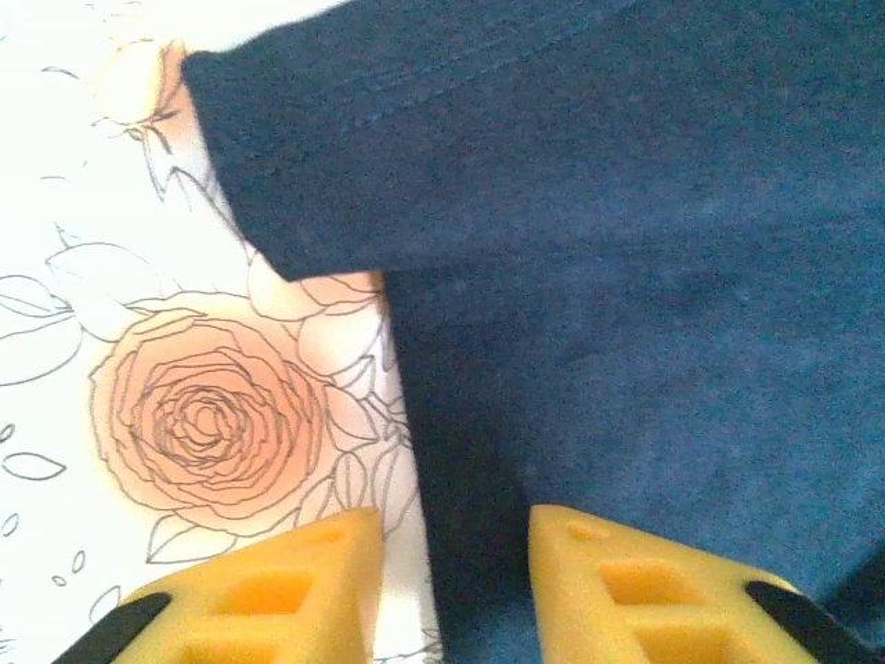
Q: Width of the orange rose seen at x=208, y=411 please. (in centimeters)
A: About 3.8cm
Q: Quick check: how far is the orange rose seen at x=208, y=411 from the navy cloth seen at x=616, y=201, in centimeters?
A: About 7.5cm
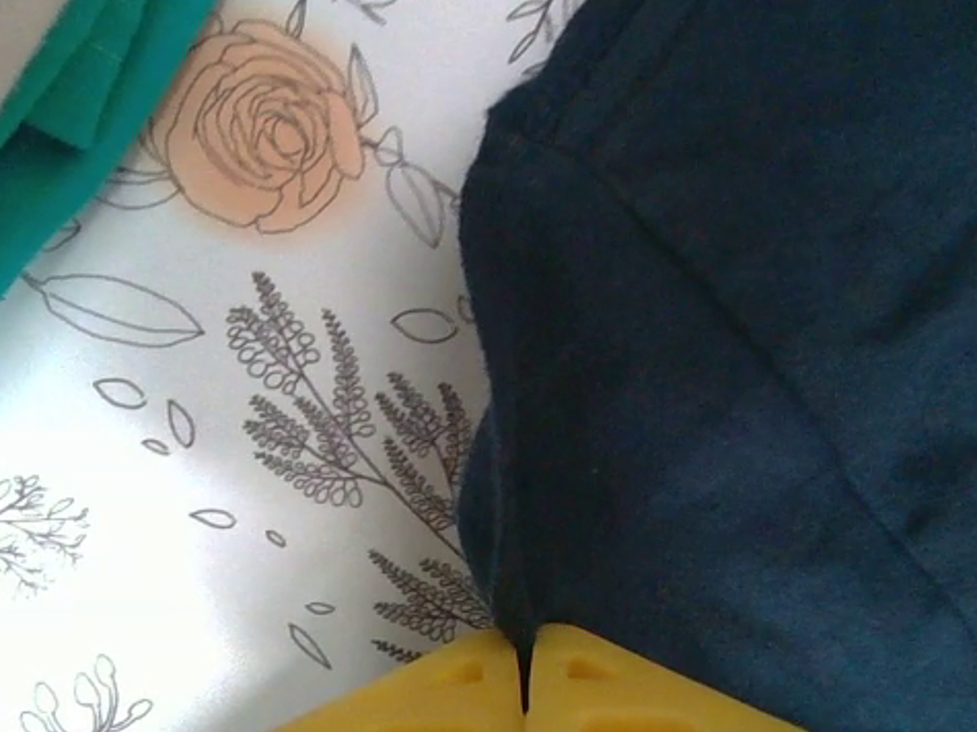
Q: Quick check: how far is the orange rose seen at x=251, y=132 from the navy cloth seen at x=811, y=221, in centimeters?
A: About 7.9cm
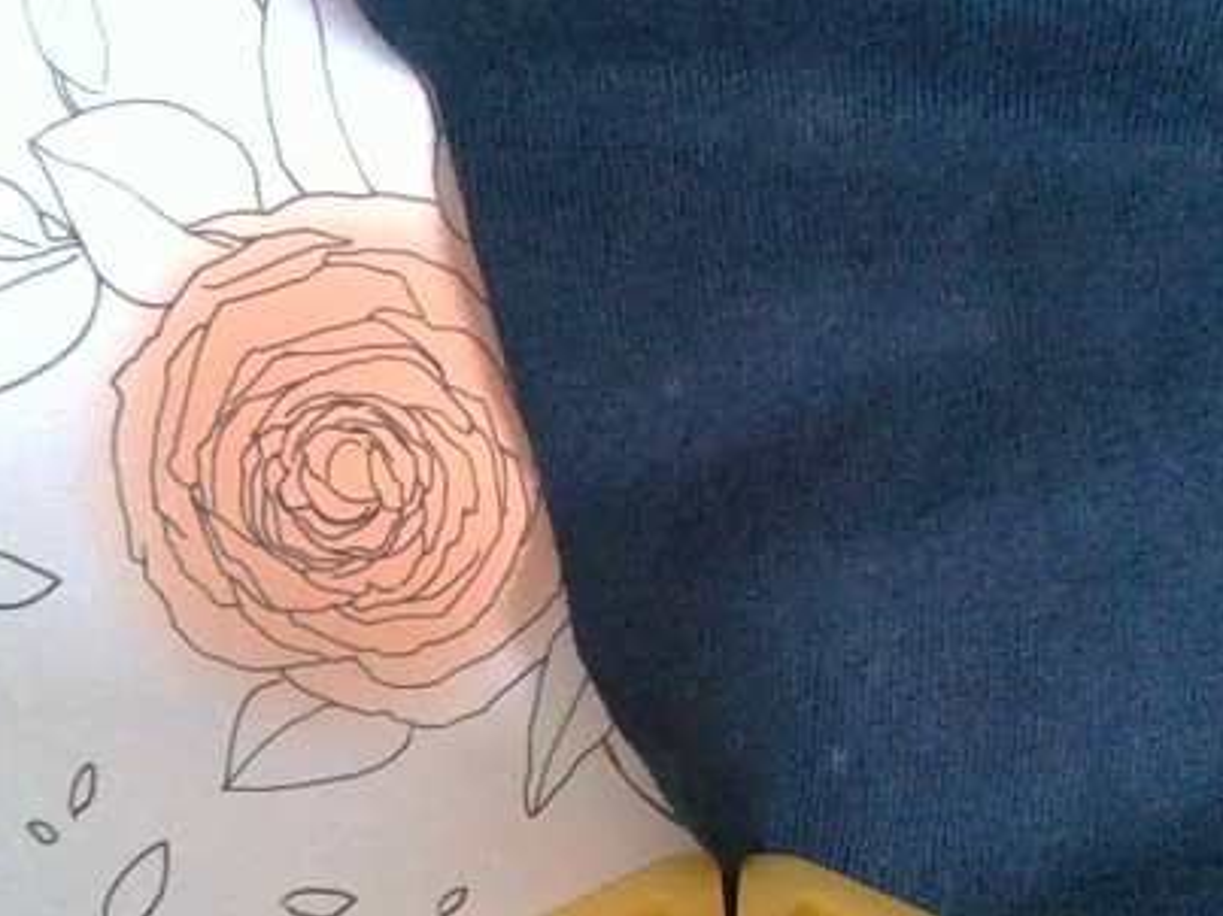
Q: Quick check: how far is the navy cloth seen at x=1072, y=207 from the orange rose seen at x=338, y=526, in centimeters?
A: About 6.4cm
